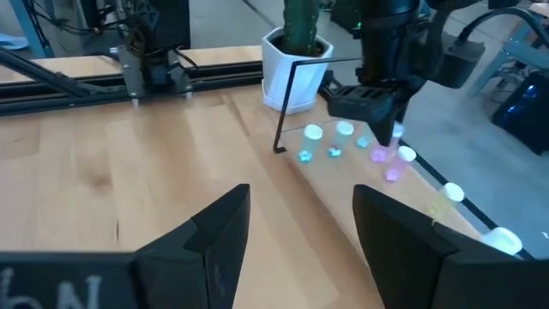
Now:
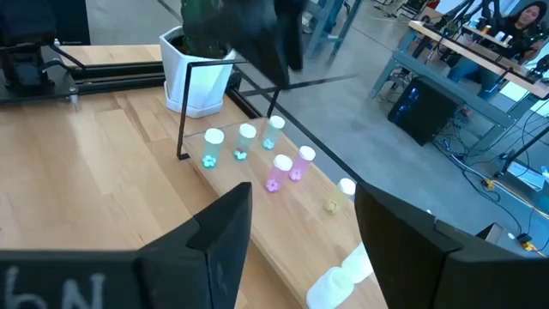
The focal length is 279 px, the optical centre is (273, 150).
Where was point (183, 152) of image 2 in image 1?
[279, 146]
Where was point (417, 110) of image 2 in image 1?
[534, 111]
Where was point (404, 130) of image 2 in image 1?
[513, 134]
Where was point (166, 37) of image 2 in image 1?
[268, 38]
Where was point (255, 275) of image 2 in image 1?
[346, 270]
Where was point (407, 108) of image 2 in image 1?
[520, 109]
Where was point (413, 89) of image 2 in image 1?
[530, 86]
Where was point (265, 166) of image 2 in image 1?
[358, 165]
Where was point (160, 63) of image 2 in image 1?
[260, 63]
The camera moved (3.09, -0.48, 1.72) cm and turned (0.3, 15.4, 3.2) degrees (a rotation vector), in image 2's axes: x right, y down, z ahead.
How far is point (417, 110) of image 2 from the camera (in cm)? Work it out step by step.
Match in image 1: (534, 111)
Lens distortion: small
Corrected for the turn = (534, 111) rotated by (-0.3, -15.4, -3.2) degrees = (417, 109)
Disparity in y = 109 − 110 = -1 px, too small to triangulate
Depth by eye ≈ 271.8 cm
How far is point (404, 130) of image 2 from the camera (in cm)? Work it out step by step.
Match in image 1: (513, 134)
Lens distortion: small
Corrected for the turn = (513, 134) rotated by (-0.3, -15.4, -3.2) degrees = (404, 129)
Disparity in y = 129 − 130 = -1 px, too small to triangulate
Depth by eye ≈ 285.1 cm
